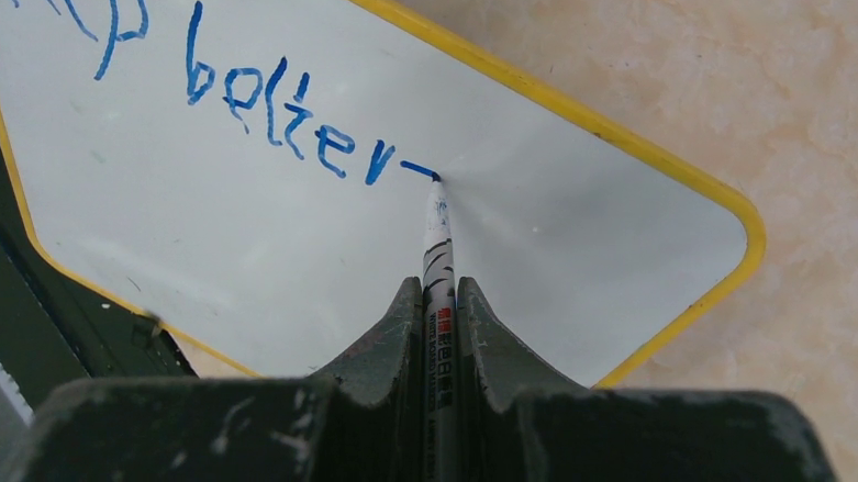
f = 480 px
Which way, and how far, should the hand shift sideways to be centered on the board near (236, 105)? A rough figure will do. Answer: 0.09 metres to the left
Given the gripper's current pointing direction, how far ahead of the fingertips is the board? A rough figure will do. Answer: 0.09 metres
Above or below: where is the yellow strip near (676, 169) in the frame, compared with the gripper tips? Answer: Above
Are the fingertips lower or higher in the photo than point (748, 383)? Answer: Higher
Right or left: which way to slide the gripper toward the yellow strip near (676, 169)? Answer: Right
